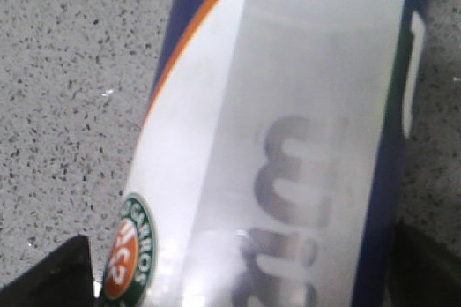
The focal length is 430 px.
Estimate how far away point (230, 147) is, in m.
0.094
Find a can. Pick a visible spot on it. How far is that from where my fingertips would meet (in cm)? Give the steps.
Where the fingertips would meet: pixel (245, 263), depth ≈ 11.7 cm
Can: pixel (251, 246), depth ≈ 9.0 cm
Forward = object depth − fingertip depth = 9.0 − 11.7 = -2.7 cm
Right of the fingertips ≈ 0.1 cm
Down from the fingertips ≈ -1.1 cm
Distance = √(forward² + right² + down²) = √((-2.7)² + 0.1² + (-1.1)²) = 2.9 cm
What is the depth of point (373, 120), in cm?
10.0
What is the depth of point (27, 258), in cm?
17.1
